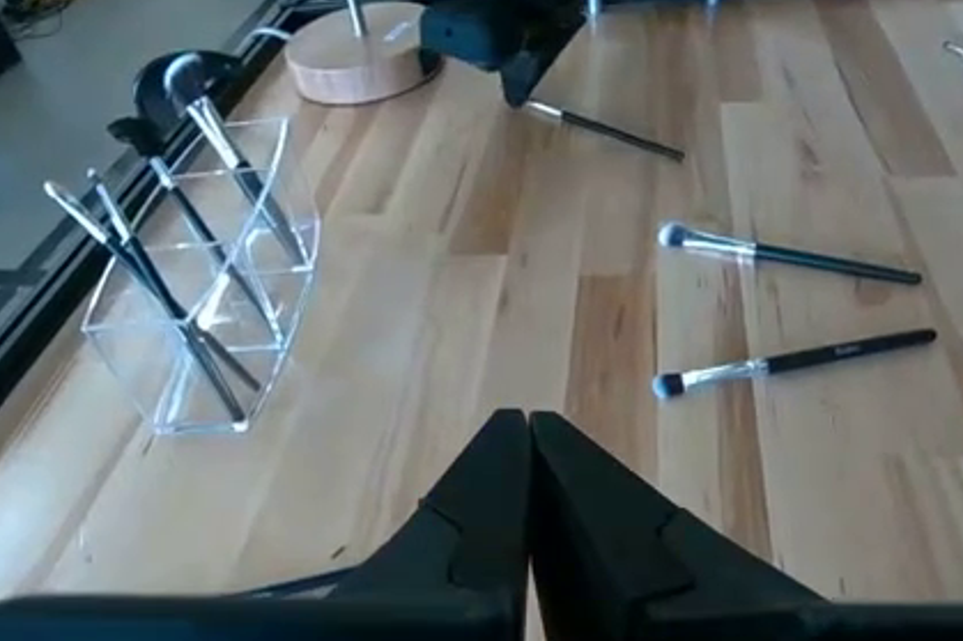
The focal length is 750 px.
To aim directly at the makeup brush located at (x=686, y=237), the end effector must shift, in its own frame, down.
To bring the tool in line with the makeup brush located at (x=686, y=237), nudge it right.
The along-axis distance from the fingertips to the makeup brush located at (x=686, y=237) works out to 0.33m.
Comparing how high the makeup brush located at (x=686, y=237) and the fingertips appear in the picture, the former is higher.
